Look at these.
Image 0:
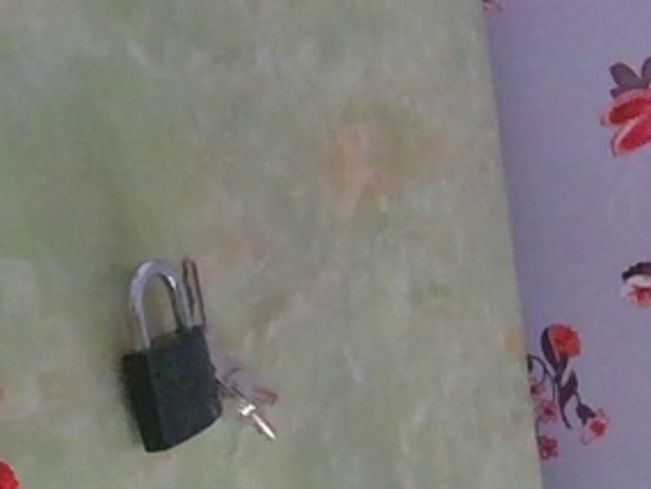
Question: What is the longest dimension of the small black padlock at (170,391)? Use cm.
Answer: 5.0 centimeters

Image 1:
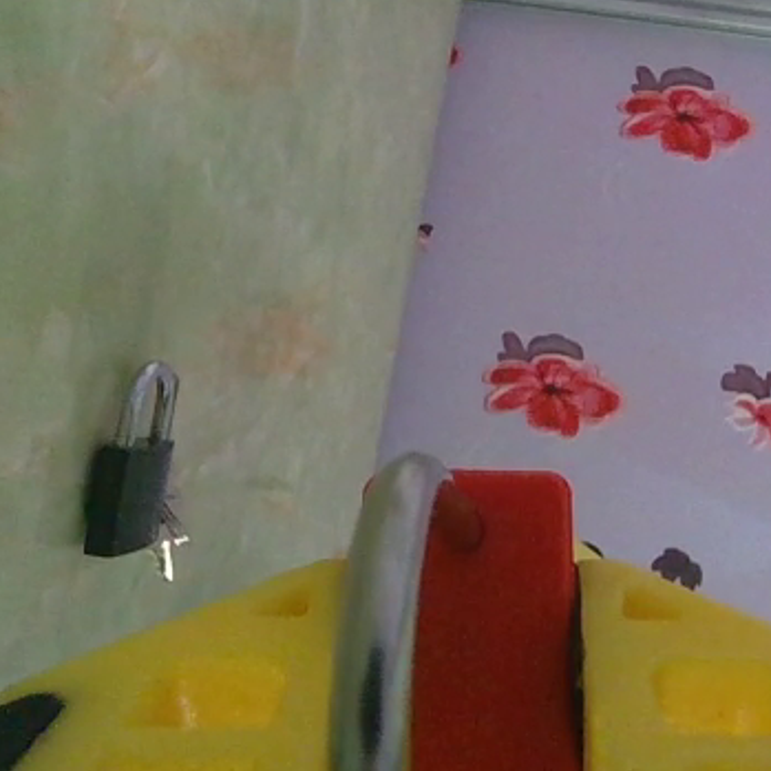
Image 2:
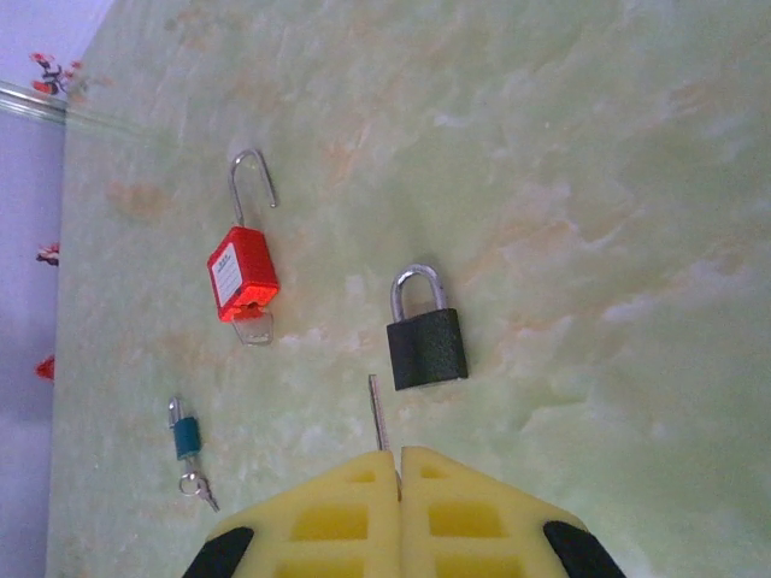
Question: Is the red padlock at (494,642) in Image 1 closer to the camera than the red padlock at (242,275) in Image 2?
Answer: yes

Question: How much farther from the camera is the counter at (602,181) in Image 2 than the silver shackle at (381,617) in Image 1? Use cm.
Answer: 9.0 centimeters

